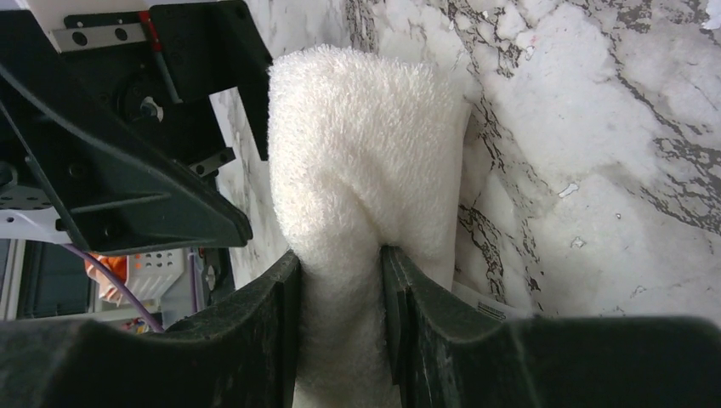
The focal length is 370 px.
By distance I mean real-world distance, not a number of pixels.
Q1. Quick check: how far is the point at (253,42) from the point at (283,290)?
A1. ~18.0cm

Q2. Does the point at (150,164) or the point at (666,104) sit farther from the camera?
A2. The point at (150,164)

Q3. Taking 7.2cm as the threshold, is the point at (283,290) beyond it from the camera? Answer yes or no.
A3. Yes

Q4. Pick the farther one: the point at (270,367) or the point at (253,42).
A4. The point at (253,42)

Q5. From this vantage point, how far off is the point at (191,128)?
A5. ~22.4cm

